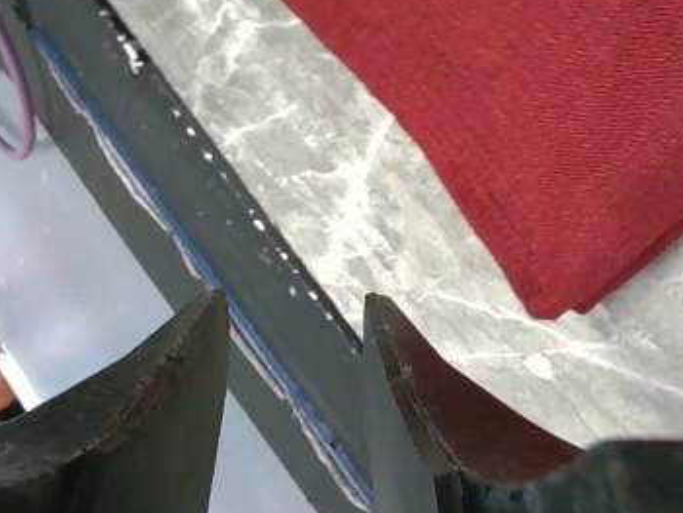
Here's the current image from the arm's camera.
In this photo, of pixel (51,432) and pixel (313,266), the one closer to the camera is pixel (51,432).
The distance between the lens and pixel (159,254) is 0.399 m.
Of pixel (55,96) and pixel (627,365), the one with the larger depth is pixel (55,96).
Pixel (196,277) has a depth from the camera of 0.376 m.
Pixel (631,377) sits 0.224 m from the camera.
